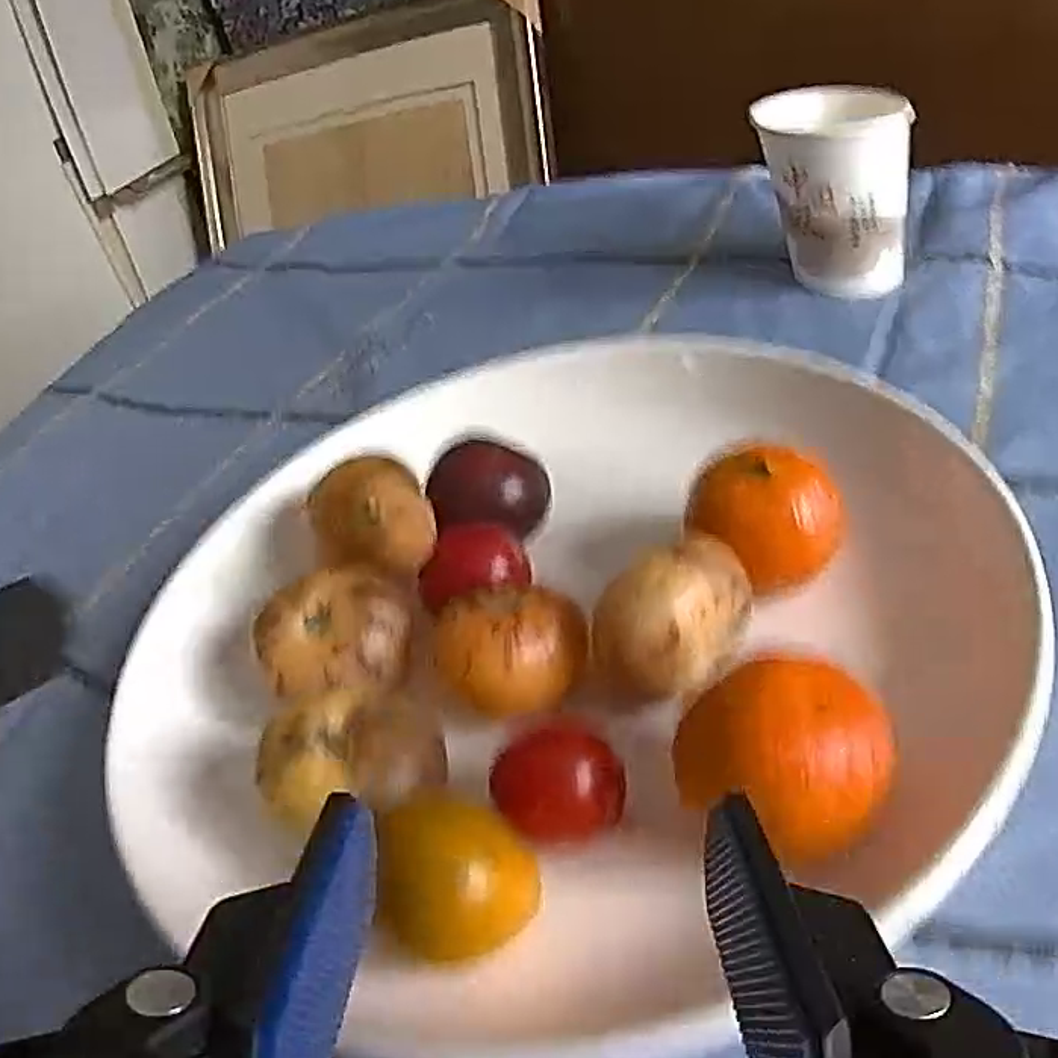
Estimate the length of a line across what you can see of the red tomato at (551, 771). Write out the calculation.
Actual size: about 2.7 cm
Edge pixels: (531, 730), (585, 839)
Size in the image = sqrt((585 - 531)^2 + (839 - 730)^2) = 122 px
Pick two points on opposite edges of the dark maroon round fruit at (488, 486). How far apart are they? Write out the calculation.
Actual size: about 3.7 cm
Edge pixels: (429, 479), (549, 494)
Size in the image = sqrt((549 - 429)^2 + (494 - 479)^2) = 121 px
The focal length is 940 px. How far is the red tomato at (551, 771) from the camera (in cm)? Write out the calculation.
Distance = focal length * actual size / size in the image = 940 * 2.7 / 122 = 20.8 cm
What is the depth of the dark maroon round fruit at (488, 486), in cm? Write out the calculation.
Distance = focal length * actual size / size in the image = 940 * 3.7 / 121 = 28.7 cm
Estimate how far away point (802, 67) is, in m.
1.05
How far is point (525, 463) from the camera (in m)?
0.29
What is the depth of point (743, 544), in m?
0.24
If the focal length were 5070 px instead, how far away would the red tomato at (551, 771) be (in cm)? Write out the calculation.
Distance = focal length * actual size / size in the image = 5070 * 2.7 / 122 = 112.2 cm
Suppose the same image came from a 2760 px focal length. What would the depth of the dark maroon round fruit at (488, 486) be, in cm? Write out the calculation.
Distance = focal length * actual size / size in the image = 2760 * 3.7 / 121 = 84.4 cm
